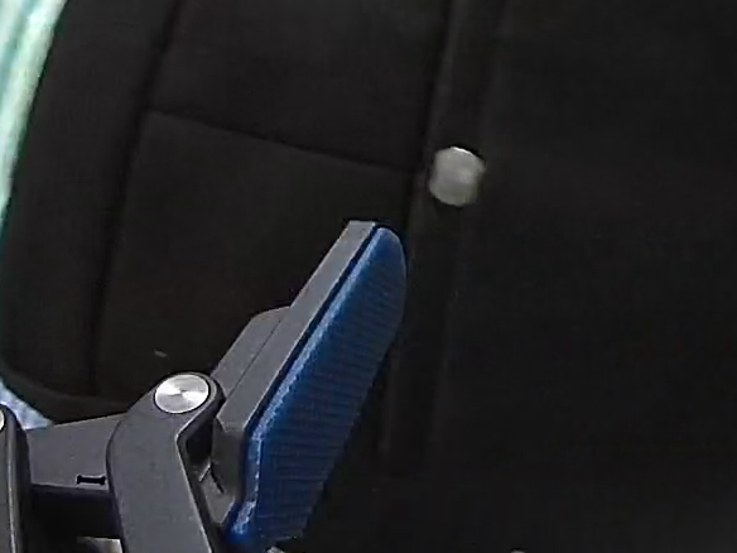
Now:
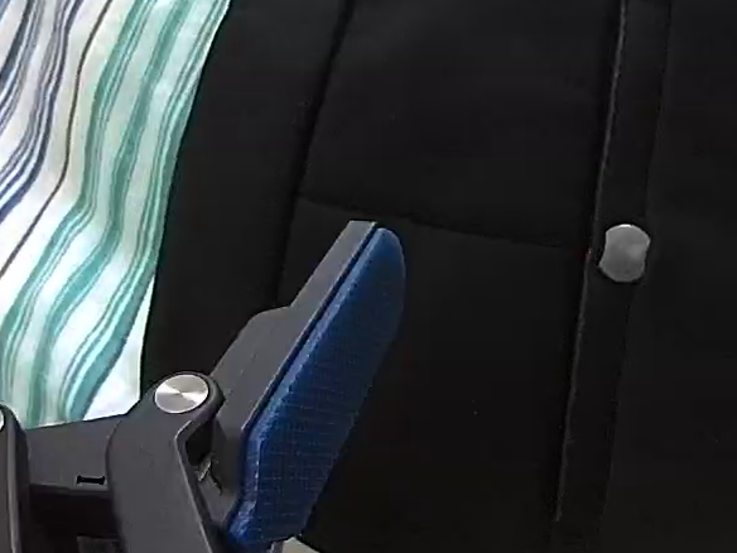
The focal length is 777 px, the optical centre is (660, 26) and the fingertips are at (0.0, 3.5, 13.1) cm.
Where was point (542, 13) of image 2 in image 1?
out of view
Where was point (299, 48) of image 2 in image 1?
out of view
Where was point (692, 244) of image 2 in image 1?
[526, 173]
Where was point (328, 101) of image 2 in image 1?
[183, 21]
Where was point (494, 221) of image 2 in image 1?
[331, 140]
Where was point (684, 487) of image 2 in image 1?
[513, 425]
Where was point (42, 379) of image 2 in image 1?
out of view
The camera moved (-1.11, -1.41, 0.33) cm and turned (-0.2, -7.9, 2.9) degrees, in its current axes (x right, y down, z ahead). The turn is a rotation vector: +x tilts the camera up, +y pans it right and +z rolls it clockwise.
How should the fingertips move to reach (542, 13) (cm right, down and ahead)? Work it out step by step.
In image 1: out of view, so can't triangulate
Estimated depth ≈ 17.0 cm
Right of the camera = (x − centre x) × depth ÷ focal length = (542 − 660) × 17.0 ÷ 777 = -2.6 cm
Down from the camera = (y − centre y) × depth ÷ focal length = (13 − 26) × 17.0 ÷ 777 = -0.3 cm
From the fingertips = (right, down, depth) − fingertips = (-2.6, -0.3, 17.0) − (0.0, 3.5, 13.1) = (-2.6, -3.8, 3.9) cm
Would closing now pinch that exact spot? no
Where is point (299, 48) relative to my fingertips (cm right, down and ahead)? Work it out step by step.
In image 1: out of view, so can't triangulate
Estimated depth ≈ 15.9 cm
Right of the camera ≈ -8.0 cm
Down from the camera ≈ 0.5 cm
From the fingertips = (right, down, depth) − fingertips = (-8.0, 0.5, 15.9) − (0.0, 3.5, 13.1) = (-8.0, -3.0, 2.8) cm
Would closing now pinch that exact spot? no
